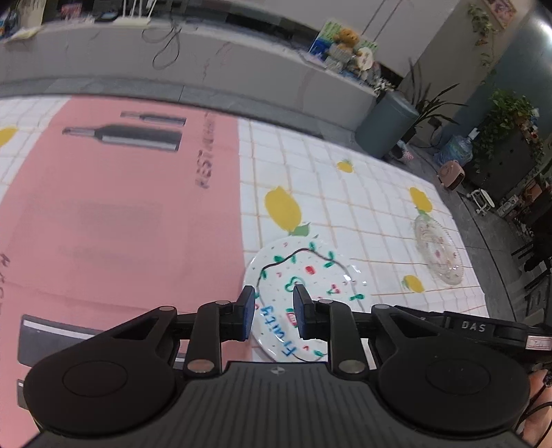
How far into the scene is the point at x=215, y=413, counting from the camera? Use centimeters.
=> Approximately 4.3 centimeters.
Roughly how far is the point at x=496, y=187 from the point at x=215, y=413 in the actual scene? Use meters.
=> Approximately 3.448 meters.
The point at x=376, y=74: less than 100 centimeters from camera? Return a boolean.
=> False
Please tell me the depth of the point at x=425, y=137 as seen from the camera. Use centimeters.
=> Approximately 202.6 centimeters.
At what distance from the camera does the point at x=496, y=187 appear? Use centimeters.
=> Approximately 220.2 centimeters.
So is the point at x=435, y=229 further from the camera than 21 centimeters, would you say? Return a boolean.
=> True
